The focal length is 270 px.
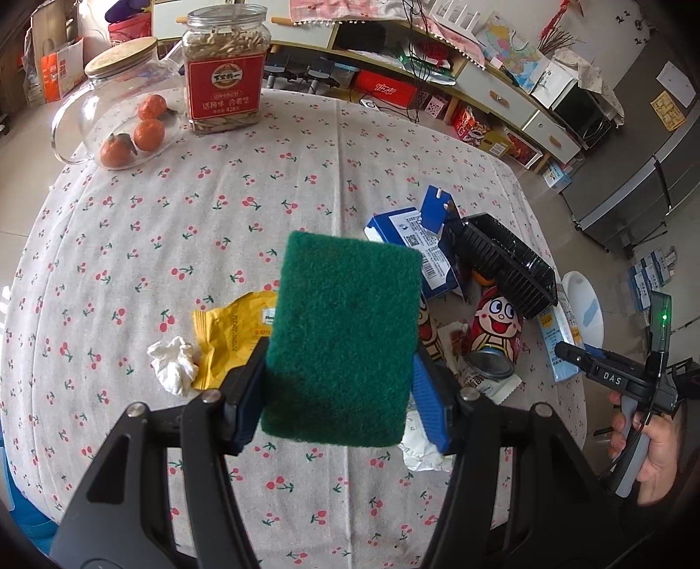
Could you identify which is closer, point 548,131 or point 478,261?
point 478,261

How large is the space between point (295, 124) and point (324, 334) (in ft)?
0.972

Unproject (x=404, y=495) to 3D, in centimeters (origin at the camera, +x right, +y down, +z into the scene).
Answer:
(5.4, 18.1, 16.1)

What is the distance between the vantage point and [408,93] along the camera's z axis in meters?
1.005

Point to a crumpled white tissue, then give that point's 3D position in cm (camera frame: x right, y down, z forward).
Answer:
(173, 365), at (-10.9, 5.9, 14.6)

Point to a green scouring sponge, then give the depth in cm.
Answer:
(344, 337), 9.8 cm

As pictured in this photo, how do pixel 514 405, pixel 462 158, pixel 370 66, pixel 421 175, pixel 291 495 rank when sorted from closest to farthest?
pixel 291 495, pixel 514 405, pixel 421 175, pixel 462 158, pixel 370 66

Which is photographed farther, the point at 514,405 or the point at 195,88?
the point at 514,405

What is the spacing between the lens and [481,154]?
414 mm

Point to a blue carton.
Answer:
[419,244]

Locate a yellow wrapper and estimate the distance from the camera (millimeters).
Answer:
(231,337), 171 millimeters

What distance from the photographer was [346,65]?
880 mm

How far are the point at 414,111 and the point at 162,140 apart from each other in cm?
119.1

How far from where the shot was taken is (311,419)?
90mm

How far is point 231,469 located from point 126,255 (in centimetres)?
19.1

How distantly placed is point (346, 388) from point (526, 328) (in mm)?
296

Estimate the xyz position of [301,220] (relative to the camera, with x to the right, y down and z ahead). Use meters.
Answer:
(-0.034, -0.050, 0.241)

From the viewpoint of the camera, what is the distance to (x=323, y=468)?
158mm

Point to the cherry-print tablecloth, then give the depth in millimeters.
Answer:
[218,210], 222 millimeters

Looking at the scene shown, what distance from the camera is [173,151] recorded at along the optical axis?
23.6cm

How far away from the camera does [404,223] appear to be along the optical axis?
0.251 metres

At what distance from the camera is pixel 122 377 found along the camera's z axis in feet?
0.465

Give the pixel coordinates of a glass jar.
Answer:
(117,109)
